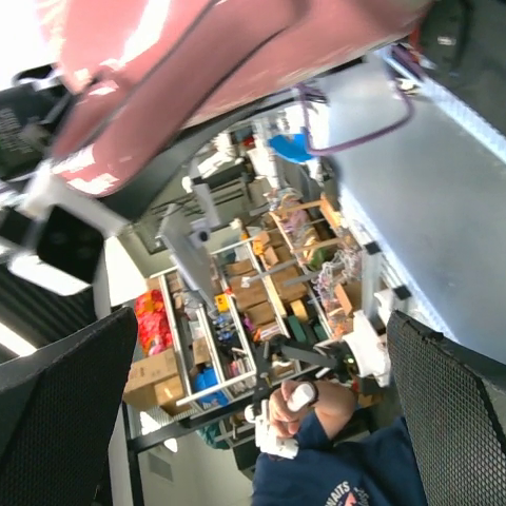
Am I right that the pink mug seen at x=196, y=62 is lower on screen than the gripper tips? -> no
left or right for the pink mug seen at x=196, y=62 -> left
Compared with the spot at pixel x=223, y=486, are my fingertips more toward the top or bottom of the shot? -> top
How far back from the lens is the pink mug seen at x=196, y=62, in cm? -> 11 centimetres
